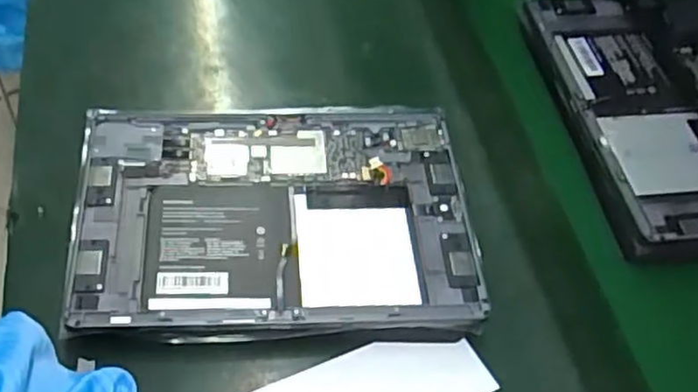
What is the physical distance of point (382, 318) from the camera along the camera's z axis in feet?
1.32

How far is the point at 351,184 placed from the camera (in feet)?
1.51

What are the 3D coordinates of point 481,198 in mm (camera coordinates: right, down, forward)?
(95, 2, 502)

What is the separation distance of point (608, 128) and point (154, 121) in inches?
13.48

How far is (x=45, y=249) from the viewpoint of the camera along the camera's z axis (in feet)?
1.39

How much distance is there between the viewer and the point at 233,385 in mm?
386

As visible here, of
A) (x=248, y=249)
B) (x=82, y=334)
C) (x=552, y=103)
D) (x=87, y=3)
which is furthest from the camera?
(x=87, y=3)

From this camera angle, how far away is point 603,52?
0.58 metres

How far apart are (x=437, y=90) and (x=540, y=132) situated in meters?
0.09

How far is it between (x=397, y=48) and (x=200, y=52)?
0.552ft

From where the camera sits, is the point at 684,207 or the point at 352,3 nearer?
the point at 684,207

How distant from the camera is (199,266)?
1.329ft

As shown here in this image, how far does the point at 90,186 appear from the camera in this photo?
1.399ft

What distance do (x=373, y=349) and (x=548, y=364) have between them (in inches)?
4.30

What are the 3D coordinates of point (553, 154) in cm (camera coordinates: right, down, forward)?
(15.2, -3.1, 52.5)

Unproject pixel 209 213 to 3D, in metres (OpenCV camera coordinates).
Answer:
(-0.093, 0.011, 0.428)

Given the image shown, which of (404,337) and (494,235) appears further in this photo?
(494,235)

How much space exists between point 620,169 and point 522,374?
183 millimetres

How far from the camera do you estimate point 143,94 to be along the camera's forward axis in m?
0.53

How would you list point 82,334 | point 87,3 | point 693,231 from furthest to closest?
point 87,3, point 693,231, point 82,334

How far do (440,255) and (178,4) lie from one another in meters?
0.34

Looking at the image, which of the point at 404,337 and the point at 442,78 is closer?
the point at 404,337

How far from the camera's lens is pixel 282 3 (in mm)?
615
